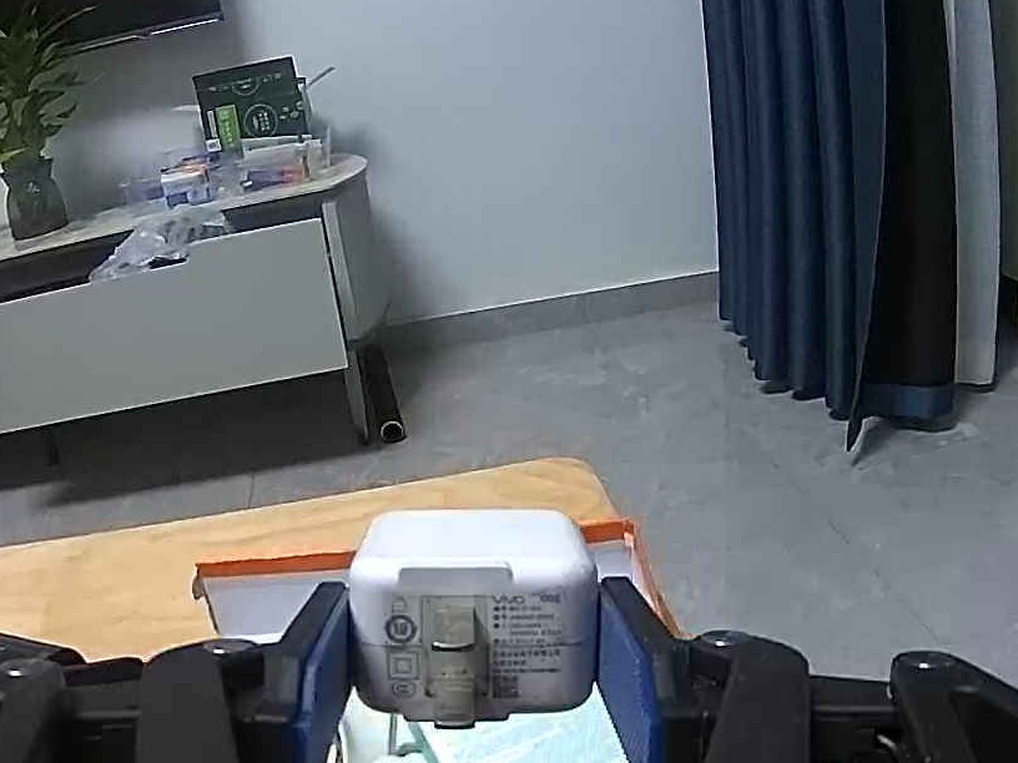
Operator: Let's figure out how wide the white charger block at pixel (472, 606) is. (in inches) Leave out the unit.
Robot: 1.3
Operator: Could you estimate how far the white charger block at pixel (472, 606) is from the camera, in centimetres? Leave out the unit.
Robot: 12.3
